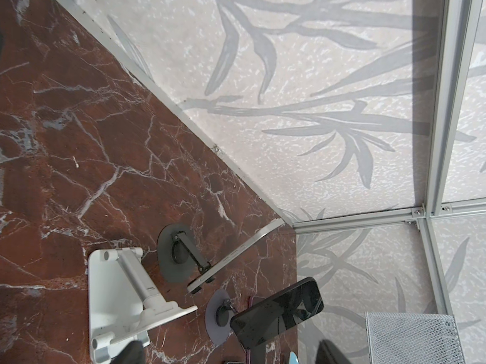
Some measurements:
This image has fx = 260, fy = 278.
Q: distance from camera to the phone located at (293, 305), in centimeters? Answer in JSON.
A: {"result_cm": 40.7}
Q: What's the span of the phone located at (293, 305) along its longest direction, in centimeters? Answer in JSON.
A: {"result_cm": 14.5}
